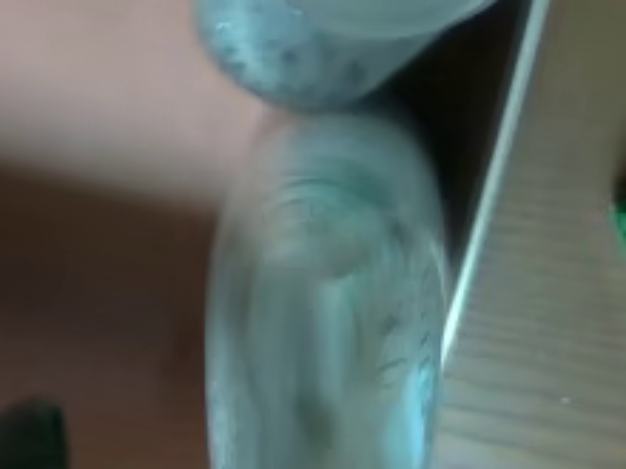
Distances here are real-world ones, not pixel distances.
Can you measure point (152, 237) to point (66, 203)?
Approximately 1.1 inches.
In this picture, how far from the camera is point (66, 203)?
Approximately 10.8 inches.
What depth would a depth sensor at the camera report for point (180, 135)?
Approximately 10.4 inches.
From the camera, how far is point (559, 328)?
Approximately 10.9 inches.
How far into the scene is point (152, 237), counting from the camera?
Approximately 10.8 inches.
